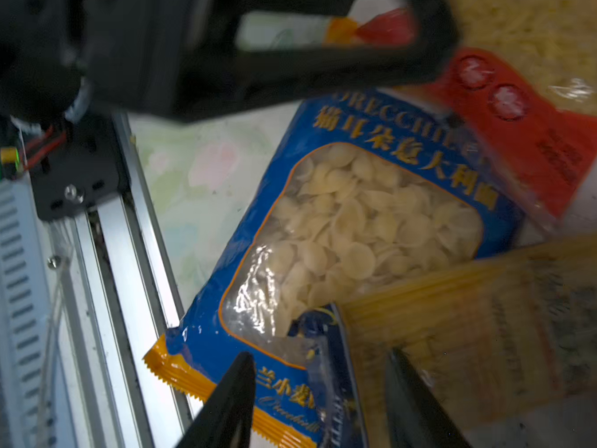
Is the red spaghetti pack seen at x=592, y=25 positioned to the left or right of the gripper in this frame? Right
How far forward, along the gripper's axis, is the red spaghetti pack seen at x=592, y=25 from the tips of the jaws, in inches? 6.1 in
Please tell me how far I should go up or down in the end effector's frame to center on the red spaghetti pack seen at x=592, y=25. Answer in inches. 3.6 in up
